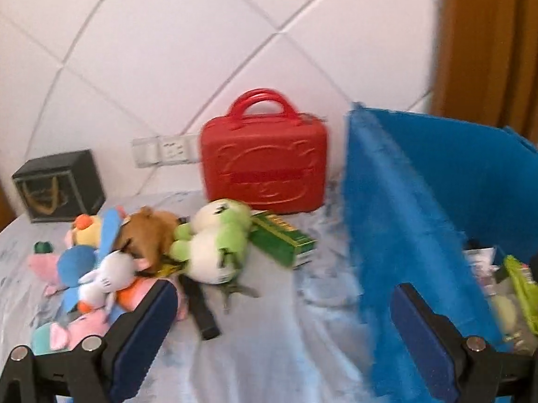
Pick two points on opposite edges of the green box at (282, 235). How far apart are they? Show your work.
Real size ≈ 7.7 cm
Opposite edges: (270, 255), (290, 224)
Size in the image = √((290 - 270)² + (255 - 224)²) = 37 px
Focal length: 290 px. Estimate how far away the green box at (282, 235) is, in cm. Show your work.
Distance = focal length × real size / size in the image = 290 × 7.7 / 37 = 60.4 cm
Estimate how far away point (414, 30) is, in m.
0.62
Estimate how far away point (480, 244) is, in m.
0.58
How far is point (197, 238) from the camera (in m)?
0.49
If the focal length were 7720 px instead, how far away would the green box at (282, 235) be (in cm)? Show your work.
Distance = focal length × real size / size in the image = 7720 × 7.7 / 37 = 1606.6 cm
